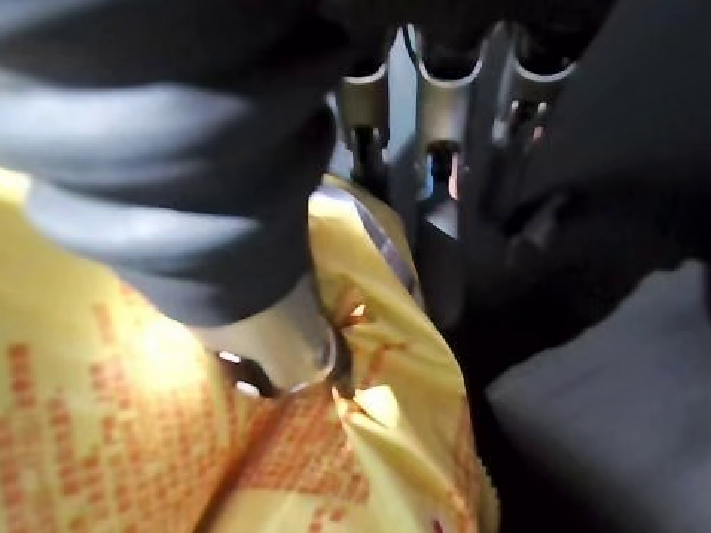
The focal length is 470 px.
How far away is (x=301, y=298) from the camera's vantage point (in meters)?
0.081

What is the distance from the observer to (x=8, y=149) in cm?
5.0

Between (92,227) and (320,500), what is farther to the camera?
(320,500)

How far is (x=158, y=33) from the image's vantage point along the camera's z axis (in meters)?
0.042

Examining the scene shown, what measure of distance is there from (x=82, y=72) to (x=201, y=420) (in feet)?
0.202

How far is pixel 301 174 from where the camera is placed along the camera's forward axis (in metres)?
0.063

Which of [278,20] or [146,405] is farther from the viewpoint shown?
[146,405]

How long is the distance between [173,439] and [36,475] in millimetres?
20

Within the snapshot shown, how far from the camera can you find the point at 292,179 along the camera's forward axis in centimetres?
6.2

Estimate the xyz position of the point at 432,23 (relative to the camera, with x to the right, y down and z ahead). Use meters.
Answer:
(0.011, -0.035, 0.069)

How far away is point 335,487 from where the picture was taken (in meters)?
0.092

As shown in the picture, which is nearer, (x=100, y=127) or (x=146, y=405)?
(x=100, y=127)

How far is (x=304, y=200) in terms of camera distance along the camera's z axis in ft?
0.218

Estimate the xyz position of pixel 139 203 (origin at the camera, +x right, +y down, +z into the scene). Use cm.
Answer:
(-2.5, -0.7, 5.7)

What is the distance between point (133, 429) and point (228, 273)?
1.43 inches

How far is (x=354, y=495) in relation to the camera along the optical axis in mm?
92

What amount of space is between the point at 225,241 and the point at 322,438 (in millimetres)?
54

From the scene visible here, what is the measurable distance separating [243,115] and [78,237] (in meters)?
0.027

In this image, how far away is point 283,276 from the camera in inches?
2.88

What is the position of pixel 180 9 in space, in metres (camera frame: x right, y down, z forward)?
(-0.015, -0.022, 0.041)
